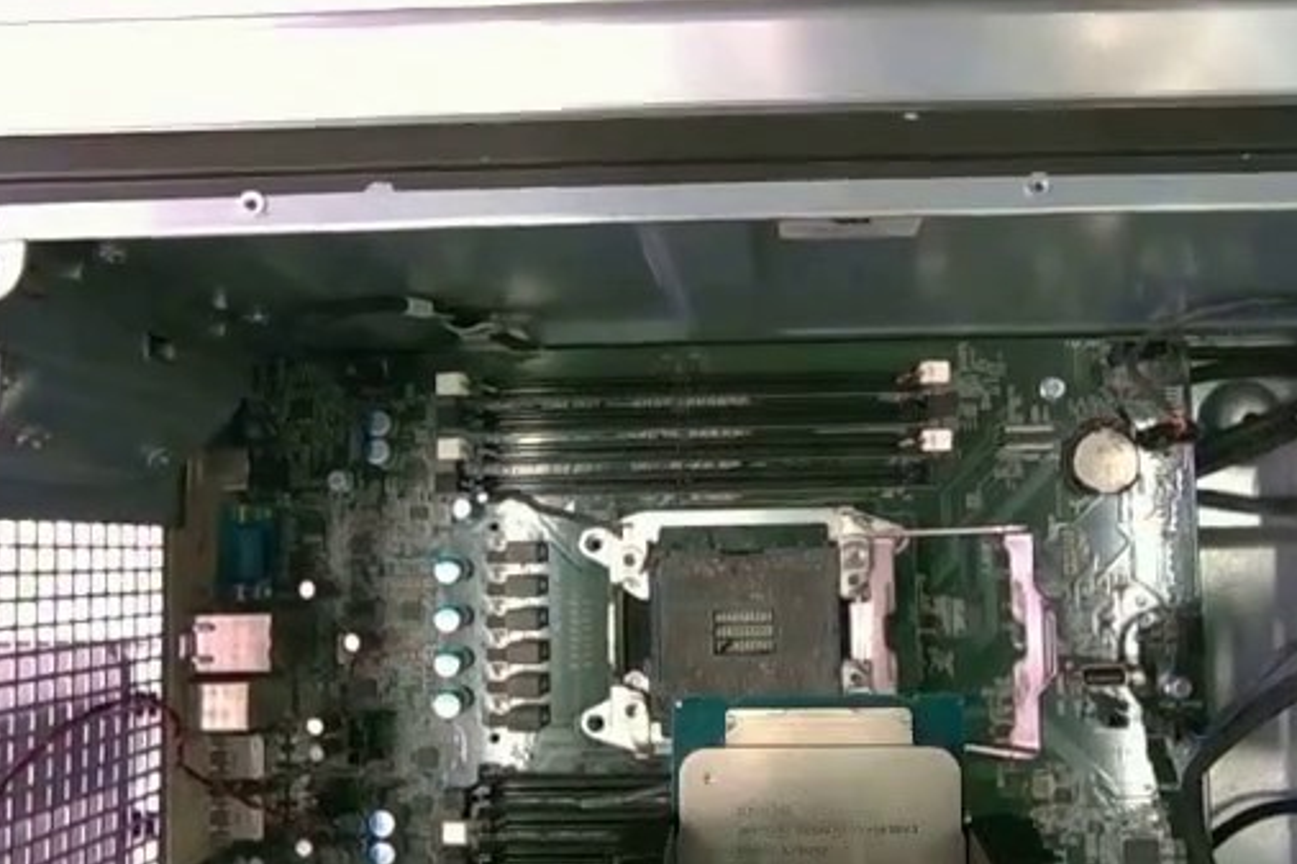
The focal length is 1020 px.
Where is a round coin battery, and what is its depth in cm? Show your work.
Position in the image: (1106, 457)
Edge pixels: (1065, 458), (1139, 458)
Span in the image = 1139 - 1065 = 74 px
Physical span ≈ 2.3 cm
Distance from the camera = focal length * physical span / span in the image = 1020 * 2.3 / 74 = 31.7 cm
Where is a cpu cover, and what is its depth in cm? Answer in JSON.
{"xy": [1024, 644], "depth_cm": 31.7}
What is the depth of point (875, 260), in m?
0.243
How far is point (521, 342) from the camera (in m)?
0.325
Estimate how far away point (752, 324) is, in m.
0.307
